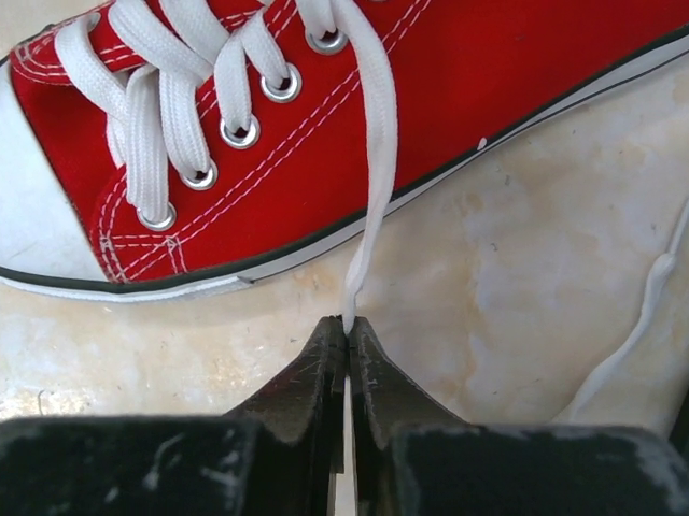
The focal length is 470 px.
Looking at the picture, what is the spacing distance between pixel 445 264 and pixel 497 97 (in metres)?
0.063

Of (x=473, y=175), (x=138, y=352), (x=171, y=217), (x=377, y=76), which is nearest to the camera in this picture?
(x=377, y=76)

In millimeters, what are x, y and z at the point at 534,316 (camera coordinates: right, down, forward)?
(64, 20, 154)

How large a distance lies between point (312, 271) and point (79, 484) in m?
0.132

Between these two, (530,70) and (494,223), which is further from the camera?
(494,223)

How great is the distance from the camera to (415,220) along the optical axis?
0.156m

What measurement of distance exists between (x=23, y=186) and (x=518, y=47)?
0.420 feet

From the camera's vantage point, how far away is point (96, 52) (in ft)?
0.360

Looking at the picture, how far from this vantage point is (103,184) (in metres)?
0.125

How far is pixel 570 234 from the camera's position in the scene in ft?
0.491

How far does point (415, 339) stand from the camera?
6.31 inches

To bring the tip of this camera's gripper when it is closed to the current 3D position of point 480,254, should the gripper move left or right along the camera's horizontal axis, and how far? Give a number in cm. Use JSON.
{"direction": "right", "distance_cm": 4.5}

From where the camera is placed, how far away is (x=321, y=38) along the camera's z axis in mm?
98

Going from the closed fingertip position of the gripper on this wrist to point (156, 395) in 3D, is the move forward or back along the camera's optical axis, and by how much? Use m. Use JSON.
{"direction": "forward", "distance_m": 0.026}

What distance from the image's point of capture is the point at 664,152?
143 mm

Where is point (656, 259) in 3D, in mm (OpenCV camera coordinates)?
(101, 1, 147)

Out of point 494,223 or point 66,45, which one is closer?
point 66,45

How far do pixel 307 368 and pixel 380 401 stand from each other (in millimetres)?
23

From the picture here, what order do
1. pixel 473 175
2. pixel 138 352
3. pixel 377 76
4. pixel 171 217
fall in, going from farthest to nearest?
pixel 138 352 → pixel 473 175 → pixel 171 217 → pixel 377 76

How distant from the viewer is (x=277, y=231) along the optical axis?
0.129 meters

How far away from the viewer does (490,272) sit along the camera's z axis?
0.507 ft

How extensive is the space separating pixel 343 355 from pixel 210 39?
79 millimetres

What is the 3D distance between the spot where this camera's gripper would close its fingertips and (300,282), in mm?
25

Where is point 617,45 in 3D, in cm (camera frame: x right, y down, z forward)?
(6.4, -5.0, 10.6)

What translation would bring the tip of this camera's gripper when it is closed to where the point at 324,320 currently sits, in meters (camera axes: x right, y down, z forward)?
(-0.006, -0.003, -0.013)

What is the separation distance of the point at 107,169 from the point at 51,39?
0.110 ft

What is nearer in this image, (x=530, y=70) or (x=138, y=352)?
(x=530, y=70)
